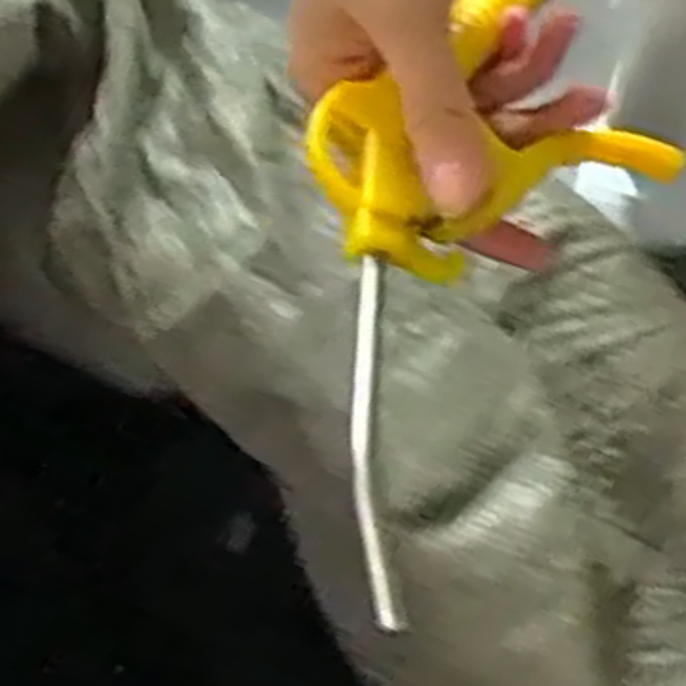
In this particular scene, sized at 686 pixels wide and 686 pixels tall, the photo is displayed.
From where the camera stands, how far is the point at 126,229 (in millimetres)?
510

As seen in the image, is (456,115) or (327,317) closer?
(456,115)

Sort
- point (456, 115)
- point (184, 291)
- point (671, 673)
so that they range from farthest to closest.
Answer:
1. point (671, 673)
2. point (184, 291)
3. point (456, 115)

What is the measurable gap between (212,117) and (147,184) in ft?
0.129

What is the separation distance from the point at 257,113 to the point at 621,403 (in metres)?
0.232

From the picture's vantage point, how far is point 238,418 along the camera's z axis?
525mm

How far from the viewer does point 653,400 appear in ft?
2.023

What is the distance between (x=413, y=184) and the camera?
1.070 feet

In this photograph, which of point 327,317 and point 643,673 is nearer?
point 327,317

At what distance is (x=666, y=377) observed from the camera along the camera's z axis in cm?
61.9

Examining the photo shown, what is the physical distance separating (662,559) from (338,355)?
0.669 ft

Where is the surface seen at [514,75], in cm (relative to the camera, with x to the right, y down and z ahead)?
(5.1, -8.0, 37.0)

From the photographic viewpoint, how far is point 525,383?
1.805 ft

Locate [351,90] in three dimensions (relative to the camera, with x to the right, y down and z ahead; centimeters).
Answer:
(0.2, -6.8, 33.7)

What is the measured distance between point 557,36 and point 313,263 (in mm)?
182

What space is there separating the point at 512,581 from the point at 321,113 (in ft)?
0.809

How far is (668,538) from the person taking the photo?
606 millimetres

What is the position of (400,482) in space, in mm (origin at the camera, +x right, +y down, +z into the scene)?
(24, 56, 518)

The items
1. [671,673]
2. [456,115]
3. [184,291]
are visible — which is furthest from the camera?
[671,673]

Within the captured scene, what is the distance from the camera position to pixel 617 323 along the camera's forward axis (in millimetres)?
627

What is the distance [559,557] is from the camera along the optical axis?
524mm

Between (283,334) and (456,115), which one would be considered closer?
(456,115)

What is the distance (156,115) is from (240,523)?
20.6 centimetres
